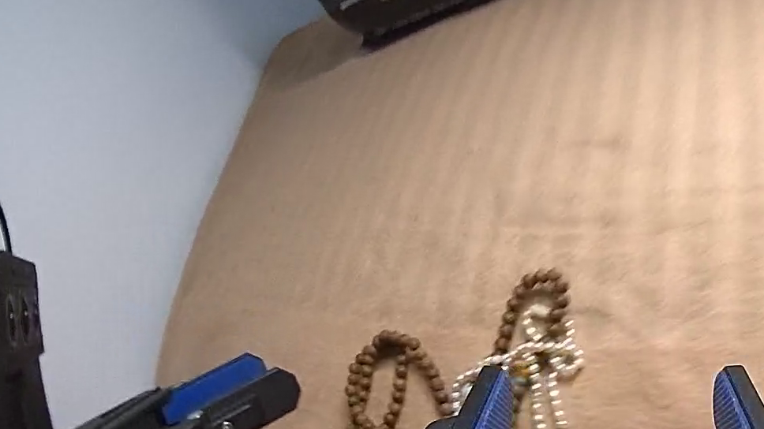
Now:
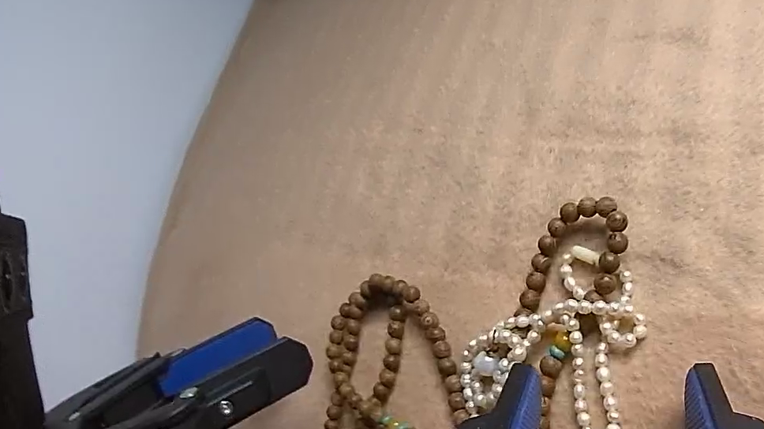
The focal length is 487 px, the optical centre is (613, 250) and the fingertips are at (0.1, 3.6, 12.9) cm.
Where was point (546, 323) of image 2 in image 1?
[512, 360]
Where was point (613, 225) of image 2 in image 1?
[559, 288]
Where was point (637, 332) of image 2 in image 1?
[578, 363]
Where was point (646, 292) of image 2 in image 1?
[584, 335]
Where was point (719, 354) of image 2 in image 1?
[634, 376]
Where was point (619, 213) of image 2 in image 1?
[563, 279]
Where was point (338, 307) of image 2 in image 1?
[354, 357]
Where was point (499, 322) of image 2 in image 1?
[479, 361]
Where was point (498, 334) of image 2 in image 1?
[478, 370]
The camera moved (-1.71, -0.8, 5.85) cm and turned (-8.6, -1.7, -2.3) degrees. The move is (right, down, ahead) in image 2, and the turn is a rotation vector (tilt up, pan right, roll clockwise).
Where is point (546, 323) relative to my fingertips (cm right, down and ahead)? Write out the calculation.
Match in image 1: (512, 360)
Lens distortion: too large to triangulate
Estimated depth: about 14.7 cm
Right of the camera = (x - centre x) * depth / focal length = (546 - 613) * 14.7 / 487 = -2.0 cm
Down from the camera = (y - centre y) * depth / focal length = (323 - 250) * 14.7 / 487 = 2.2 cm
Offset = (right, down, depth) - fingertips = (-2.0, 2.2, 14.7) - (0.1, 3.6, 12.9) = (-2.1, -1.4, 1.8) cm
Would the fingertips close on that exact spot? no
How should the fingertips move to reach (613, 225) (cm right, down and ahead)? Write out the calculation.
Match in image 1: (559, 288)
Lens distortion: small
Corrected for the turn = (559, 288) rotated by (8.6, 1.7, 2.3) degrees = (574, 213)
Disparity in x = 574 - 613 = -39 px
Pixels from centre = 574 - 613 = -39 px
Depth = (focal length * move right - pixels from centre * move ahead) / disparity = (487 * (-1.71) - (-39) * 5.85) / (-39) = (-832.77 - (-228.15)) / (-39) = -604.62 / (-39) = 15.5 cm
Right of the camera = (x - centre x) * depth / focal length = (613 - 613) * 15.5 / 487 = 0.0 cm
Down from the camera = (y - centre y) * depth / focal length = (225 - 250) * 15.5 / 487 = -0.8 cm
Offset = (right, down, depth) - fingertips = (0.0, -0.8, 15.5) - (0.1, 3.6, 12.9) = (-0.1, -4.4, 2.6) cm
Would the fingertips close on that exact spot? no
